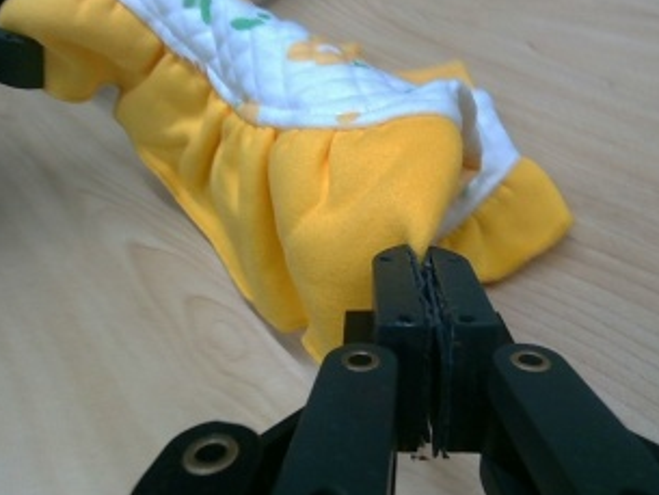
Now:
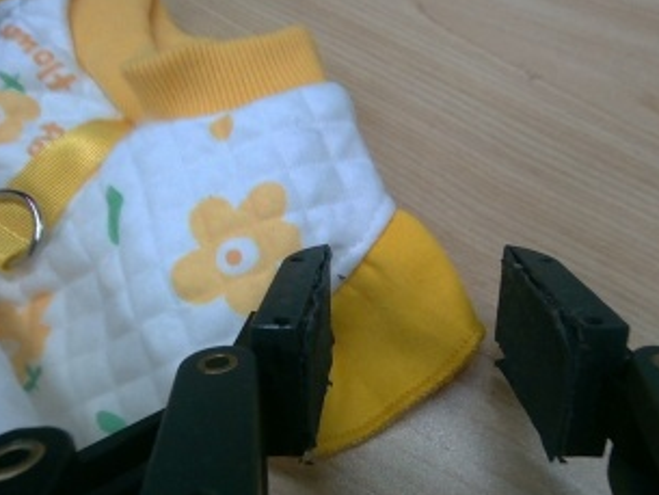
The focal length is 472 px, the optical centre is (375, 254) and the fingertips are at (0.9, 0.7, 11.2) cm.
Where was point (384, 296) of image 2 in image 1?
[514, 204]
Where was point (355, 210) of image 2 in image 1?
[497, 156]
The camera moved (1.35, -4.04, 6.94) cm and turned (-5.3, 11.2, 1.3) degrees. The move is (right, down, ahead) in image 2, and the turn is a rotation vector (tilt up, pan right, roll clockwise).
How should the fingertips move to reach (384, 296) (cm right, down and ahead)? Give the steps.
Same point in image 1: (514, 204)
Lens distortion: small
With the camera's turn undone = (514, 204) rotated by (5.3, -11.2, -1.3) degrees = (418, 160)
Shift in y = 160 - 296 = -136 px
Pixels from centre = 160 - 254 = -94 px
Depth = (focal length × move down - pixels from centre × move ahead) / shift = (472 × (-4.04) - (-94) × 6.94) / (-136) = (-1906.88 - (-652.36)) / (-136) = -1254.52 / (-136) = 9.2 cm
Right of the camera = (x - centre x) × depth / focal length = (384 - 375) × 9.2 / 472 = 0.2 cm
Down from the camera = (y - centre y) × depth / focal length = (296 - 254) × 9.2 / 472 = 0.8 cm
From the fingertips = (right, down, depth) - fingertips = (0.2, 0.8, 9.2) - (0.9, 0.7, 11.2) = (-0.7, 0.1, -2.0) cm
Between the fingers? yes
